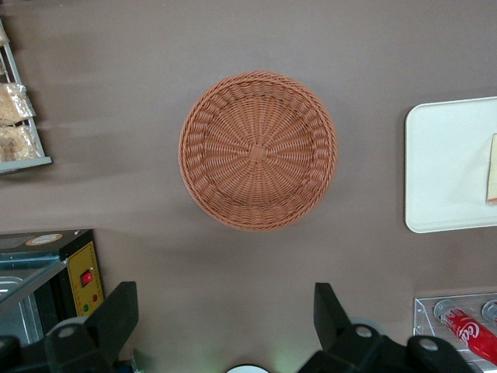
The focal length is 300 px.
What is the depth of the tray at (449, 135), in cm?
62.4
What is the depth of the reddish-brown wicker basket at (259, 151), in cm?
54.9
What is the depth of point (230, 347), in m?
0.70
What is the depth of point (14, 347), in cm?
10.2
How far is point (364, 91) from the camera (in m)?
0.58
